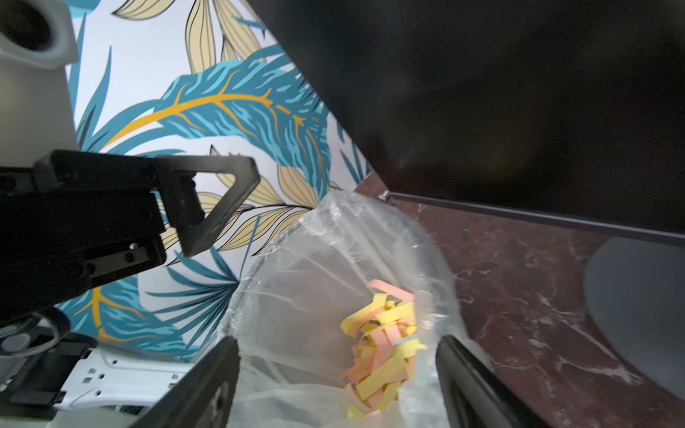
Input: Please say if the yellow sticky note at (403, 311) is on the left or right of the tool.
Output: Right
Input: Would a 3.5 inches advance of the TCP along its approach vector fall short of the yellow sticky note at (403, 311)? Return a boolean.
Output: True
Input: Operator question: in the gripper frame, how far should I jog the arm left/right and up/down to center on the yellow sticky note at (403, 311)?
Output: 3.9 inches right, then 7.9 inches down
